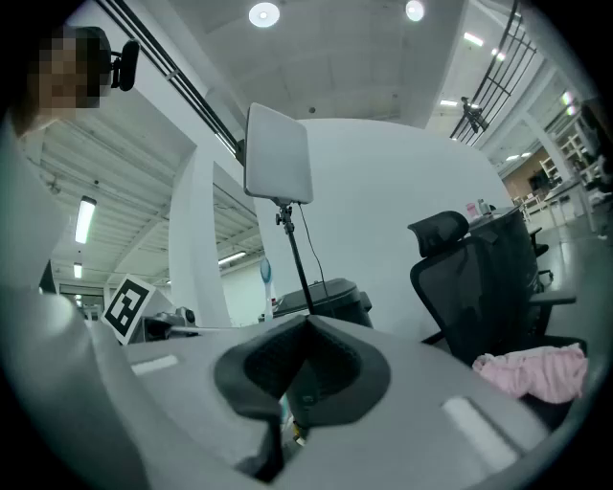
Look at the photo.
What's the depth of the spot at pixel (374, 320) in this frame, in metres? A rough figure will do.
1.24 m

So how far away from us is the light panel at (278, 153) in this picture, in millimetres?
466 mm

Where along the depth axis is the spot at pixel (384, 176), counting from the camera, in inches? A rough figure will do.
60 in

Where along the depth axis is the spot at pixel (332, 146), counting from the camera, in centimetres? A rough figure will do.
171 cm

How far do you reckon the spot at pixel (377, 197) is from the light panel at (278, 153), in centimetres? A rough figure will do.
136 cm

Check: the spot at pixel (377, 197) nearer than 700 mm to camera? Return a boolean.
False

